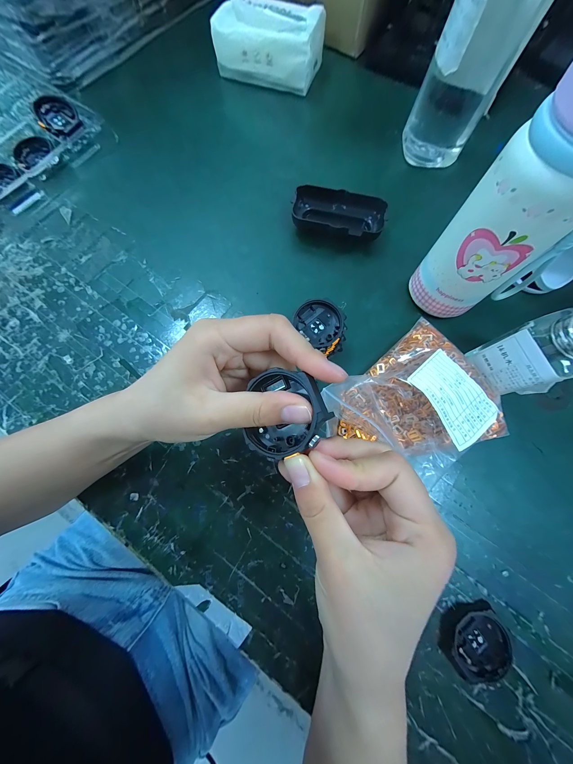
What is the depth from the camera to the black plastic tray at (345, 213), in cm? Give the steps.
Edges: (292, 206), (384, 223)
Actual span parallel to the image plane: about 11.3 cm
Span in the image = sqrt((384 - 292)^2 + (223 - 206)^2) = 94 px
Focal length: about 250 px
Distance from the camera = focal length * actual span / span in the image = 250 * 11.3 / 94 = 30.1 cm
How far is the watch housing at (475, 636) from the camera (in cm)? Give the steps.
Edges: (476, 599), (476, 684)
Actual span parallel to the image plane: about 7.0 cm
Span in the image = 684 - 599 = 85 px
Distance from the camera = focal length * actual span / span in the image = 250 * 7.0 / 85 = 20.6 cm
